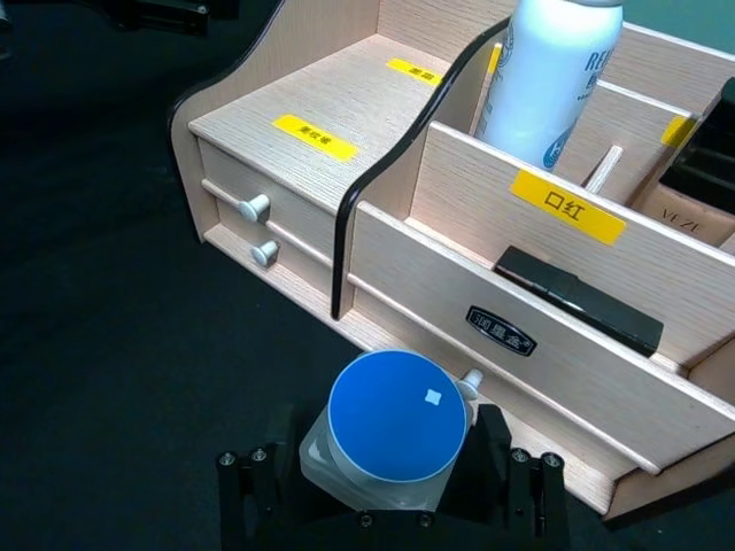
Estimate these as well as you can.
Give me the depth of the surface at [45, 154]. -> 0.335 m
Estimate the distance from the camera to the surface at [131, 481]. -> 0.199 m
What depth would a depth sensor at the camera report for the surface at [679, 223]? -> 0.200 m
